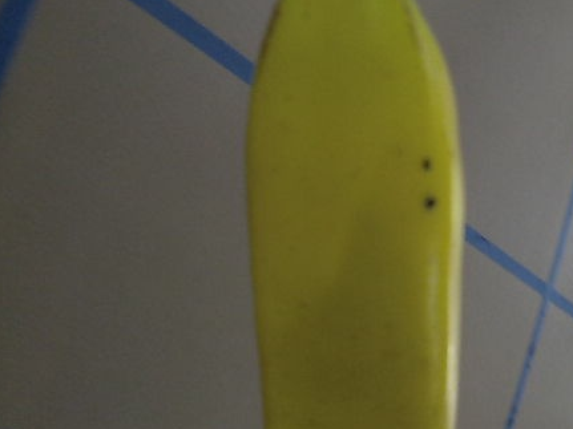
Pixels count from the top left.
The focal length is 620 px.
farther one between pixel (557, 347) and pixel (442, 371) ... Pixel (557, 347)
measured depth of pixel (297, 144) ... 4.0 inches
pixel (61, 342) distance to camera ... 10.0 inches
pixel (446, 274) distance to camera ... 4.1 inches
